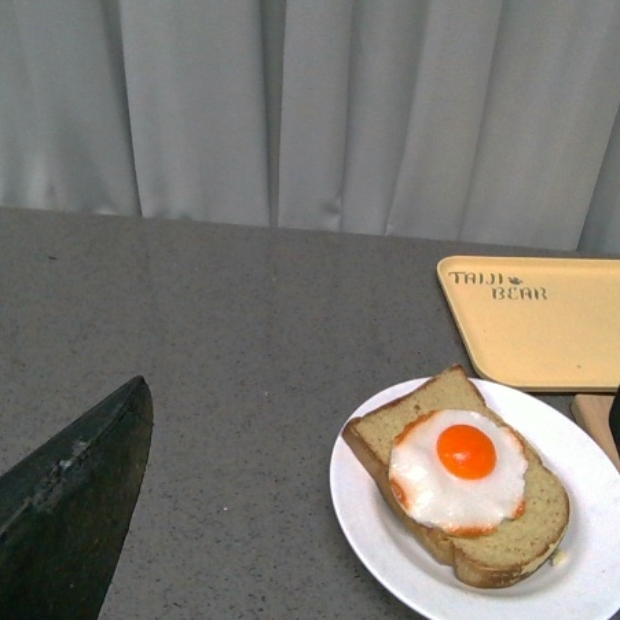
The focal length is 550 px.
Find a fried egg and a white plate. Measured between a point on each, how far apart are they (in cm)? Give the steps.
Fried egg: at (457, 465), depth ≈ 34.0 cm
White plate: at (591, 584), depth ≈ 31.9 cm
Difference in the image plane ≈ 9.9 cm
Depth difference = 34.0 - 31.9 = 2.1 cm
Straight-line distance = √(difference in the image plane² + depth difference²) = √(9.9² + 2.1²) = 10.1 cm
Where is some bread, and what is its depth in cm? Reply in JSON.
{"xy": [499, 558], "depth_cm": 32.2}
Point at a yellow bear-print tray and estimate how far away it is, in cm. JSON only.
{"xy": [545, 323], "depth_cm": 58.9}
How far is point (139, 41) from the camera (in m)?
0.617
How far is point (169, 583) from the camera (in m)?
0.330
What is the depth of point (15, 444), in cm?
41.3
